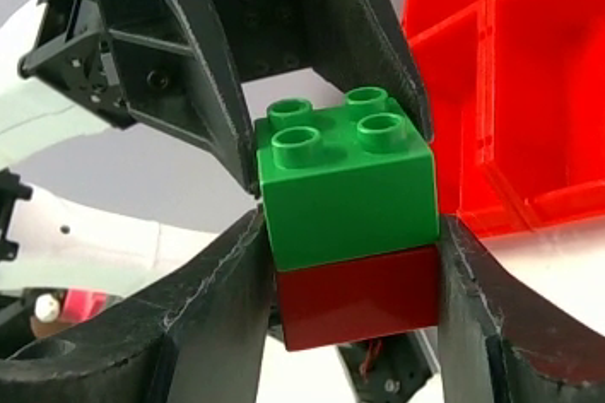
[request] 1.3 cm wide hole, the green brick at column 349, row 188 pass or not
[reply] No
